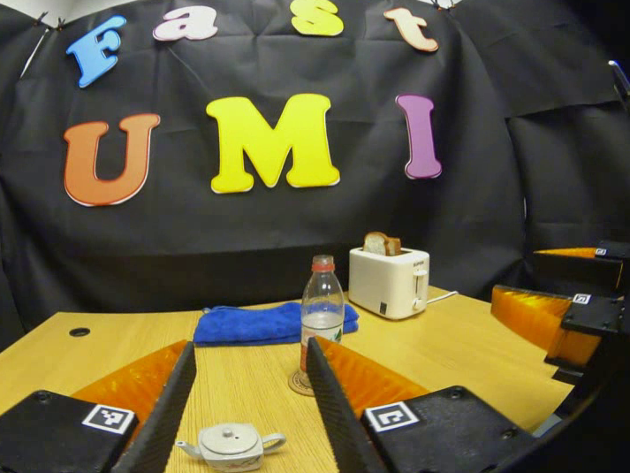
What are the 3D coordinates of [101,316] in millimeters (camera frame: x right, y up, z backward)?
(-520, -243, -532)

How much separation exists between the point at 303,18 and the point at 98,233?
3.385 feet

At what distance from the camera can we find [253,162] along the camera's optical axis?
67.7cm

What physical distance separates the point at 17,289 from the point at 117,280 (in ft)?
1.203

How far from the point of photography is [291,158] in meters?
0.704

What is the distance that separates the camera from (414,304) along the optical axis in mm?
565

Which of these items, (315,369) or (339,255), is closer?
(315,369)

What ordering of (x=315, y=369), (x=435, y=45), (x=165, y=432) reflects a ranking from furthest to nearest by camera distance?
(x=435, y=45) → (x=315, y=369) → (x=165, y=432)

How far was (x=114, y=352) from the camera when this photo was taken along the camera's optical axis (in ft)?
1.266

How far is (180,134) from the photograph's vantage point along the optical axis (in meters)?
0.631

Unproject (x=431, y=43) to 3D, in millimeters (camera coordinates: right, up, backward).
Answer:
(503, 794, -763)

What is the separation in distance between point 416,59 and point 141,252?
1.123 meters

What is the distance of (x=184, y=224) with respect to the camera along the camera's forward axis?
62.9cm

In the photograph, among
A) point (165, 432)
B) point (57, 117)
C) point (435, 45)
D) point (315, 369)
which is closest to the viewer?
point (165, 432)

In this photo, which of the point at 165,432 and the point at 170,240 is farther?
the point at 170,240

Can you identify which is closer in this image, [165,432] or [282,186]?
[165,432]

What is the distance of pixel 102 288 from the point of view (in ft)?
1.886

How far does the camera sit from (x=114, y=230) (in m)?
0.574

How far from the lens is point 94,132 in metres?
0.557

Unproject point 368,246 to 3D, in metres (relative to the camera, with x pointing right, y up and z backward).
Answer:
(0.131, -0.027, -0.685)

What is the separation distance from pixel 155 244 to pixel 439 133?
90.4 cm

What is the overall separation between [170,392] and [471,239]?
3.023 ft

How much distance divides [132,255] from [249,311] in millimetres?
335
